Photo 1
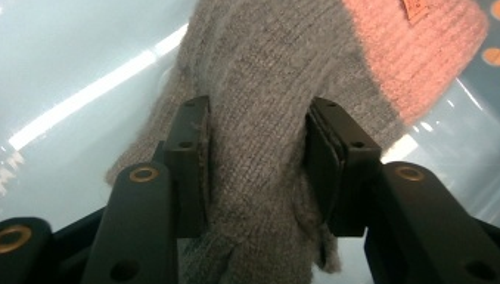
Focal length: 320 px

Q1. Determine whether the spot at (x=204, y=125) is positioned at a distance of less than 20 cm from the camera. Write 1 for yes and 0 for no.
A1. 1

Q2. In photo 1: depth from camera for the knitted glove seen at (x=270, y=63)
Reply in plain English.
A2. The camera's distance to the knitted glove seen at (x=270, y=63) comes out to 9.4 cm.

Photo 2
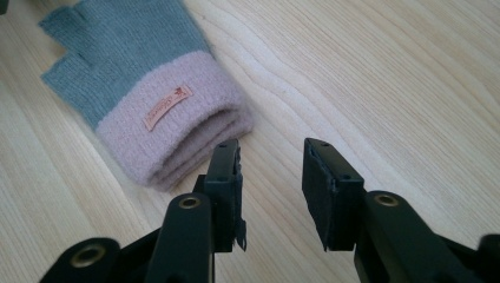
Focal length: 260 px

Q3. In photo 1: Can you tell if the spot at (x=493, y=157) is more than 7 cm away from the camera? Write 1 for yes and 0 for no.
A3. 1

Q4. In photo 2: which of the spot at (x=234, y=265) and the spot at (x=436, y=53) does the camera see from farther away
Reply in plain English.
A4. Checking the spot at (x=234, y=265) against the spot at (x=436, y=53), the farther from the camera turns out to be the spot at (x=436, y=53).

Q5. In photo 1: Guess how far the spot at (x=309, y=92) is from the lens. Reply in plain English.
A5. The spot at (x=309, y=92) appears at a camera distance of 9.6 cm.

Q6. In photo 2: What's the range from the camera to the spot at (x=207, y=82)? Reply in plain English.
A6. The estimated depth of the spot at (x=207, y=82) from the camera is 14.9 cm.

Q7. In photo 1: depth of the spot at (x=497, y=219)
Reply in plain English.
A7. The spot at (x=497, y=219) lies at roughly 15.3 cm from the camera.

